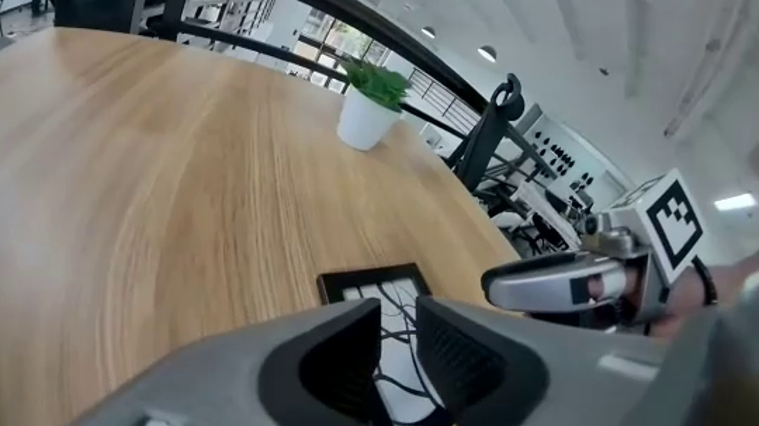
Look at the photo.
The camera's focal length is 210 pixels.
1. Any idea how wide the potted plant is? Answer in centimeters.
9.6cm
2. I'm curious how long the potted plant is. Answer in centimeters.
14.7cm
